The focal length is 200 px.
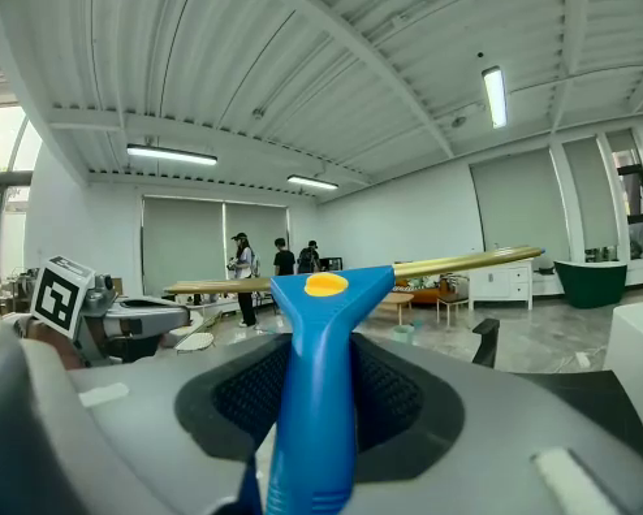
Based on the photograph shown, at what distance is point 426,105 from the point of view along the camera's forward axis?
1906 mm

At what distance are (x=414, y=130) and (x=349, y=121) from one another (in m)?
0.99

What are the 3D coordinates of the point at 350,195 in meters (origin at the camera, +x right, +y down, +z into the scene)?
(0.777, -1.632, 5.003)

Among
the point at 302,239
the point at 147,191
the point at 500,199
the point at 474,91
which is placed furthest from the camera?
the point at 302,239

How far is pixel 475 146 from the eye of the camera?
8.526 ft

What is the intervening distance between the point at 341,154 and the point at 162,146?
289.9 cm

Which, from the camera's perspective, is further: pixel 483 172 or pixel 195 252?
pixel 195 252

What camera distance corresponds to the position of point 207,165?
3066 millimetres

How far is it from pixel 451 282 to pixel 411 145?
248.6cm

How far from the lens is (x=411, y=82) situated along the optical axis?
1543mm

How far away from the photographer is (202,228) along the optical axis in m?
3.91

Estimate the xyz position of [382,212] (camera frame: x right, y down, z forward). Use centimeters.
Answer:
(141.5, -103.7, 439.3)

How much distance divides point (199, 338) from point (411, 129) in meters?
3.71

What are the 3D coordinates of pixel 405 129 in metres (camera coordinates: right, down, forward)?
(1.263, -1.899, 2.453)

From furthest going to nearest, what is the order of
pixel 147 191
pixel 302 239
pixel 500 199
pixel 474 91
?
pixel 302 239, pixel 147 191, pixel 500 199, pixel 474 91

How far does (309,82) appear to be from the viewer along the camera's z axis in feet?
5.08

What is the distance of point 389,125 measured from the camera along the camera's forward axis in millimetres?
2362

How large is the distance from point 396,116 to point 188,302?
4.75 meters

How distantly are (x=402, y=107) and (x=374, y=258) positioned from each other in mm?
3269

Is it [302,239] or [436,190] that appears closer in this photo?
[436,190]

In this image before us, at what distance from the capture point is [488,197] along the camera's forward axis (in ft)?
9.22

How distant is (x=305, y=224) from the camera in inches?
215.58

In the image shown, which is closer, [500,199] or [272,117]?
[272,117]
